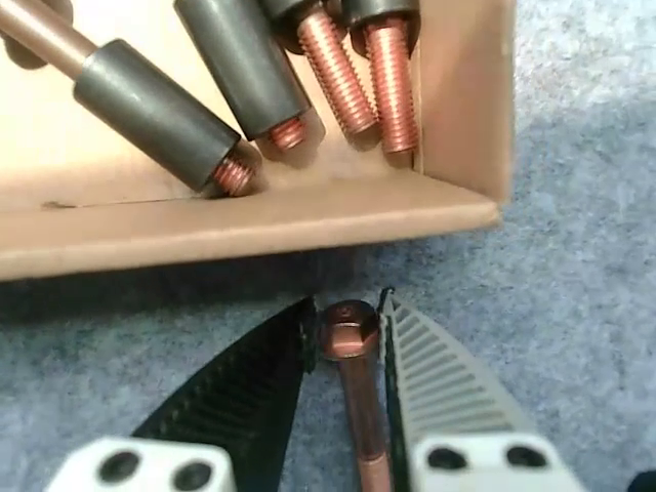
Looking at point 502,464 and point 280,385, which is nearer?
point 502,464

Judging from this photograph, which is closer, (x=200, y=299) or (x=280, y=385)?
(x=280, y=385)

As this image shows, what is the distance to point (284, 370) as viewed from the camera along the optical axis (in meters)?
0.108

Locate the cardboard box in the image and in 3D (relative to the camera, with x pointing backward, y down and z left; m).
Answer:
(257,231), at (-0.078, -0.002, 0.012)

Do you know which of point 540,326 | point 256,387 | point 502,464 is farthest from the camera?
point 540,326

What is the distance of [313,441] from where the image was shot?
0.143 metres

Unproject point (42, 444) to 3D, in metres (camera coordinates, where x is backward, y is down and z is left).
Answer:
(-0.132, 0.057, 0.082)

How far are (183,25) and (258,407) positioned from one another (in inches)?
3.47

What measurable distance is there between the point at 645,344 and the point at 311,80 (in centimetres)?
13.6

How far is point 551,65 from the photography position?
13.3cm

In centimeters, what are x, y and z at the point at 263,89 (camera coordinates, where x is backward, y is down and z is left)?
(-10.7, -3.6, 1.5)

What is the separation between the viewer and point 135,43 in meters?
0.117

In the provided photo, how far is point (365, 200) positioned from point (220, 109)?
51 millimetres

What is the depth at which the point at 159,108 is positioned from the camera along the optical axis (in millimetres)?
103

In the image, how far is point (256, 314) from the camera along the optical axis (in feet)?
0.440

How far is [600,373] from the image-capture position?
152 mm

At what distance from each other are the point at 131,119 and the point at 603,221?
13.6 centimetres

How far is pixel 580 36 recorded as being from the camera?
133 mm
